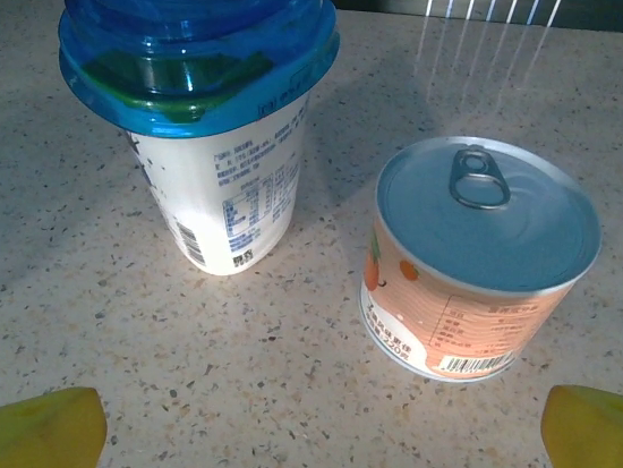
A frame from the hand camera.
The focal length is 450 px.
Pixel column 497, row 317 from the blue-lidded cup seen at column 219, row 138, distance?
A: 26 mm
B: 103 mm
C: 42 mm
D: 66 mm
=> B
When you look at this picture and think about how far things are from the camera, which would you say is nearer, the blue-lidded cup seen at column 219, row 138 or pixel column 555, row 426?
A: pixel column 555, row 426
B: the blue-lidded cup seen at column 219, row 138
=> A
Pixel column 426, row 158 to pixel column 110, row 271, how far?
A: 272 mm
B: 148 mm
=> B
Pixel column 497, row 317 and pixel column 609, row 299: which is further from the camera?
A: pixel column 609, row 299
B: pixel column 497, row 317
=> A
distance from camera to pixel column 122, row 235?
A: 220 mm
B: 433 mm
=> A
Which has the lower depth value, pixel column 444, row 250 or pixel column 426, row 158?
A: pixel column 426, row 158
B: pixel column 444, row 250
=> B
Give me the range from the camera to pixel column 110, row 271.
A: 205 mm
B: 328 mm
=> A
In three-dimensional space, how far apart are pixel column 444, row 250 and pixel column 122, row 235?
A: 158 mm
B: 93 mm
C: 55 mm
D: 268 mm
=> A
